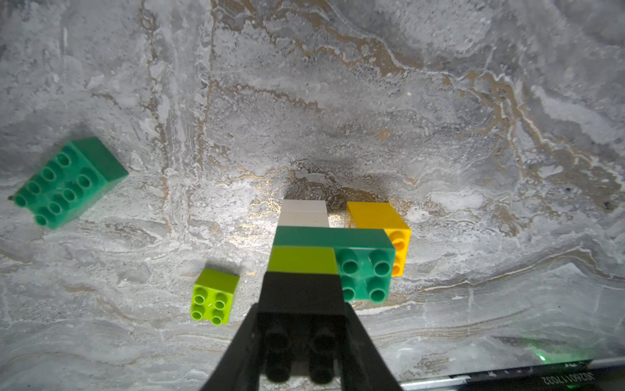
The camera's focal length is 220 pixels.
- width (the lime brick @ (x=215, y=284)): 30 mm
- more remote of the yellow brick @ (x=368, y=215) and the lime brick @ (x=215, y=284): The lime brick
